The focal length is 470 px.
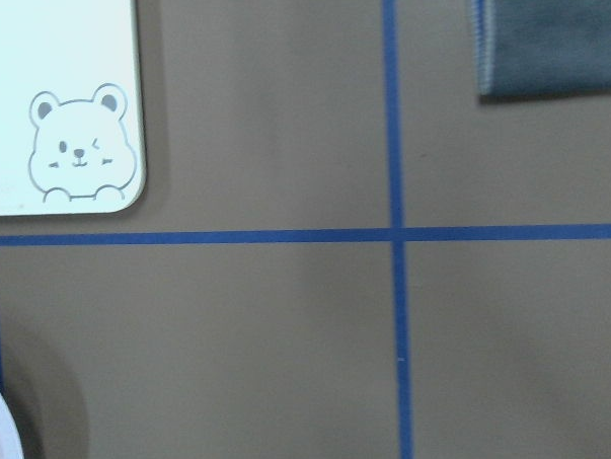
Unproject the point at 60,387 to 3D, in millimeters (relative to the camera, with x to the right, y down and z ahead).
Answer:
(-231, 149, 444)

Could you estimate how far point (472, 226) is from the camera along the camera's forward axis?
0.327 meters

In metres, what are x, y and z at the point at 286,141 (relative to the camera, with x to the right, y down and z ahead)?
(-0.015, -0.068, 0.363)

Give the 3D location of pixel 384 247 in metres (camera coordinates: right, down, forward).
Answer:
(0.059, 0.014, 0.346)

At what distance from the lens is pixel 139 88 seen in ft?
1.304

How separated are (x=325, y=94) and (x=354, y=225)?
10.1 cm

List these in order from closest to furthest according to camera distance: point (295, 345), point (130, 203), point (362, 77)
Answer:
1. point (362, 77)
2. point (295, 345)
3. point (130, 203)

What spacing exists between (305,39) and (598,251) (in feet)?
0.835

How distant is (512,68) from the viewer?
0.304 meters

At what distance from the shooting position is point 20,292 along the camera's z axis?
451mm

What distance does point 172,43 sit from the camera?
0.386 meters

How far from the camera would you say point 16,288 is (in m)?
0.452

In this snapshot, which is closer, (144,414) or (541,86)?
(541,86)

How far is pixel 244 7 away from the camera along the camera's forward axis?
1.199 ft

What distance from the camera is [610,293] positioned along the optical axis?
1.001ft

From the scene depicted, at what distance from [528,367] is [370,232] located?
5.64 inches

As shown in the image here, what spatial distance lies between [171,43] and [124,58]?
0.047m

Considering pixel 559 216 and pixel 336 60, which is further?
pixel 336 60

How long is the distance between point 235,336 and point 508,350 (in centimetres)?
20.8

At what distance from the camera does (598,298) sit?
30.8 centimetres

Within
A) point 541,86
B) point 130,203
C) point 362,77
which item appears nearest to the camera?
point 541,86

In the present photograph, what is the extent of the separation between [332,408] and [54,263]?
0.935 feet

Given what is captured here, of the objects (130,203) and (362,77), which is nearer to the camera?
(362,77)
